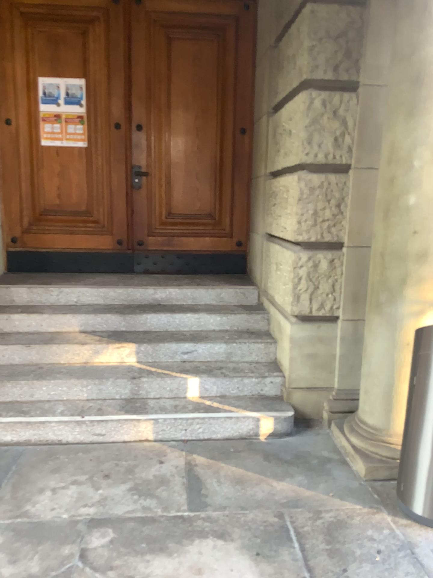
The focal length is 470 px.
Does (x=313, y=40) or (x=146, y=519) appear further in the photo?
(x=313, y=40)

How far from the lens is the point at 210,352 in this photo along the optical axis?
3678mm

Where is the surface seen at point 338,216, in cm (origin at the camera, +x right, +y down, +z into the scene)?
(83, -44, 317)

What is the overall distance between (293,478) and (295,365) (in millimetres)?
890

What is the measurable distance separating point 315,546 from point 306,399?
4.31ft

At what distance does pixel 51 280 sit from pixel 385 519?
3.36 meters

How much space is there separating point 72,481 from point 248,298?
2.21 metres

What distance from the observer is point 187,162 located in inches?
183

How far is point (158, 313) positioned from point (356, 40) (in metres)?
2.48

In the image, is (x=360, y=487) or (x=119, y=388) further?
(x=119, y=388)

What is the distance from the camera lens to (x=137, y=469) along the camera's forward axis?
270cm

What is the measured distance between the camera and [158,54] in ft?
14.6

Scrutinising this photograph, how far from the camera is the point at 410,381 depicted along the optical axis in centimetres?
236

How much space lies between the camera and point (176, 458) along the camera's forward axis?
283cm

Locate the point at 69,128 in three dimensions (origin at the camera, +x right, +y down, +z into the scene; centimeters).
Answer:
(-139, -147, 451)

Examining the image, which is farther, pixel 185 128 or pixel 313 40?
pixel 185 128

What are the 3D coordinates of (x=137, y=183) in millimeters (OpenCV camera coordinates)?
(-771, -984, 4656)

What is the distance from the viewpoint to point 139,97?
14.8ft

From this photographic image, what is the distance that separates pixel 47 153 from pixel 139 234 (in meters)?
1.16

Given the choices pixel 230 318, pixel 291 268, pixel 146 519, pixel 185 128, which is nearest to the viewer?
pixel 146 519

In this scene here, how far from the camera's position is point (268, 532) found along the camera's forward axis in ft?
7.26

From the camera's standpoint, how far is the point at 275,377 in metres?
3.51

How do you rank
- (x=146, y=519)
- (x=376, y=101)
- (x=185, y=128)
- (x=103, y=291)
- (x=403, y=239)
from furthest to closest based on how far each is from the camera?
1. (x=185, y=128)
2. (x=103, y=291)
3. (x=376, y=101)
4. (x=403, y=239)
5. (x=146, y=519)
